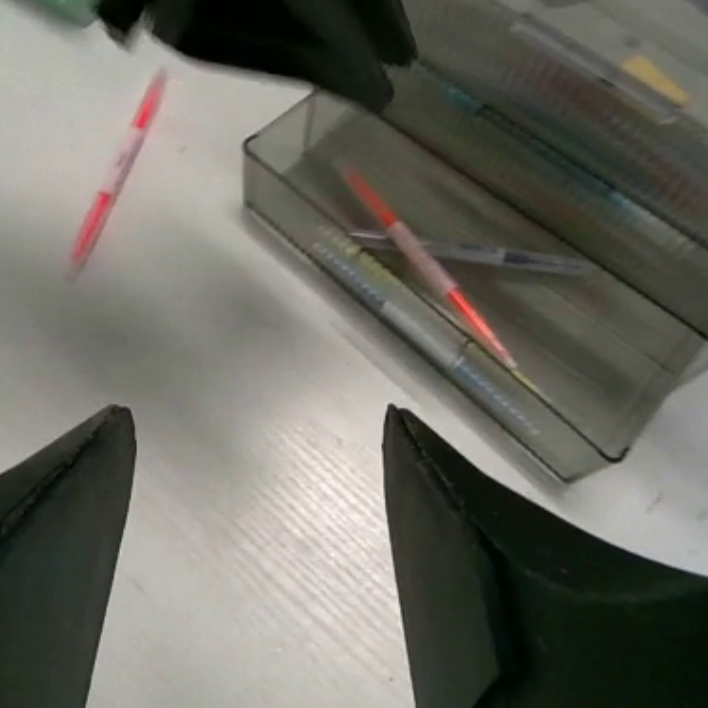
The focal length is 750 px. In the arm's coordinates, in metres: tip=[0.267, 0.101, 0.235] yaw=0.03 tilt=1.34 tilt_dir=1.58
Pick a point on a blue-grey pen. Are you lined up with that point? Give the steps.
Blue-grey pen: pixel (505, 257)
Going straight down, the gripper lands at: (237, 585)
Offset right in the picture: about 0.146 m
Offset up in the picture: about 0.180 m
Picture right, in the arm's axes = (cos(yaw), sin(yaw)) = (cos(0.03), sin(0.03)) = (1.000, 0.030)
Picture up, in the arm's axes = (-sin(yaw), cos(yaw)) = (-0.030, 1.000)
Move = offset right * picture right + offset up * picture up = 0.146 * (1.000, 0.030) + 0.180 * (-0.030, 1.000) = (0.141, 0.184) m
New position = tip + move = (0.267, 0.101) + (0.141, 0.184) = (0.408, 0.285) m
Distance to move = sqrt(0.141^2 + 0.184^2) = 0.232 m
Lined up (within 0.02 m)? 0.232 >= 0.02, so no
